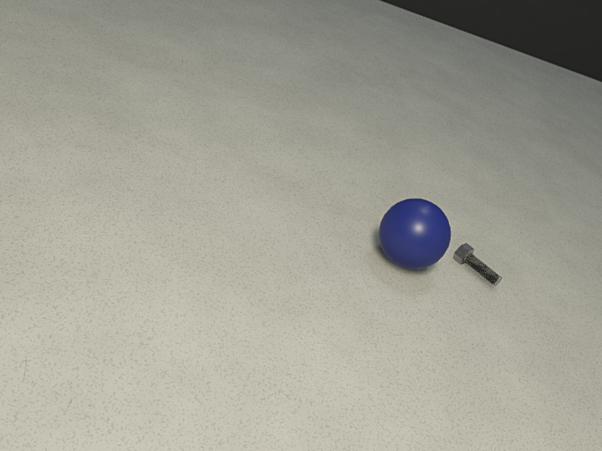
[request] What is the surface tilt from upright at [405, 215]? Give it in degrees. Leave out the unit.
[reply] 42
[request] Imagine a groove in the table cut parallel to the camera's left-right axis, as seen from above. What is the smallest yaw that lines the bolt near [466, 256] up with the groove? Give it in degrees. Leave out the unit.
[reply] 47
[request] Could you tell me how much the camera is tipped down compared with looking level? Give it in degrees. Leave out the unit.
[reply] 31
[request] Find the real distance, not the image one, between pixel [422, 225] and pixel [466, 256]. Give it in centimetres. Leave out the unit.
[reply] 7
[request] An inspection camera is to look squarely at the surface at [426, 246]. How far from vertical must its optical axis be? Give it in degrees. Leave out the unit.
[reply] 75
